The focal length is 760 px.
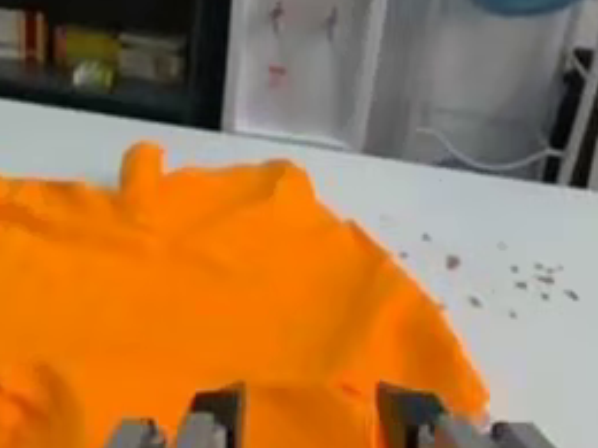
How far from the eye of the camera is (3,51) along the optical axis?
5.853 ft

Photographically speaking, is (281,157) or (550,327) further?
(281,157)

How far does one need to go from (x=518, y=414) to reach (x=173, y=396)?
151 mm

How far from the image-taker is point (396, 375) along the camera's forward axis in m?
0.340

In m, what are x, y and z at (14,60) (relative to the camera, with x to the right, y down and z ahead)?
(-0.684, -0.392, 1.786)

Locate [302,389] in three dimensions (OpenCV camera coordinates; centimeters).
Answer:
(0.1, 6.6, 29.8)

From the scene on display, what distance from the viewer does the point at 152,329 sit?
0.355m

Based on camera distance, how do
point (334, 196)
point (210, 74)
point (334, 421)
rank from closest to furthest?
point (334, 421) → point (334, 196) → point (210, 74)

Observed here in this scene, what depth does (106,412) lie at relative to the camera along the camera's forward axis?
28.1cm

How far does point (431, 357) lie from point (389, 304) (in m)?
0.038

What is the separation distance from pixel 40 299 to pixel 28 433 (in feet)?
0.354

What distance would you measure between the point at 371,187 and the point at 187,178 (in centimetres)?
13.3

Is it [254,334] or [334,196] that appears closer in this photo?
[254,334]

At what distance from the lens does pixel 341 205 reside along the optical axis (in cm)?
50.0

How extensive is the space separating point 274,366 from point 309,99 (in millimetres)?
1258

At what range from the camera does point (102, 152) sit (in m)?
0.530

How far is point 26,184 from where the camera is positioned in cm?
44.6

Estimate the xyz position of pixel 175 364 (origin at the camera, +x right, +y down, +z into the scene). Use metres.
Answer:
(-0.055, 0.062, 0.331)

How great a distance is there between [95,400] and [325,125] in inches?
52.47

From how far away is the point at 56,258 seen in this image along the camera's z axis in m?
0.395

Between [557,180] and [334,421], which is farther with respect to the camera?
[557,180]

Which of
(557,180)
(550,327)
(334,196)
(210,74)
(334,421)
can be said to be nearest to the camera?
(334,421)

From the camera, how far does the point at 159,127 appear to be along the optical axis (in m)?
0.584
